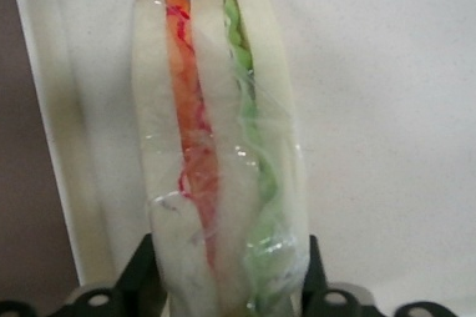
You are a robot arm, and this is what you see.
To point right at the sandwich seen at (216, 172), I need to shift 0.3 centimeters to the left and 3.7 centimeters up.
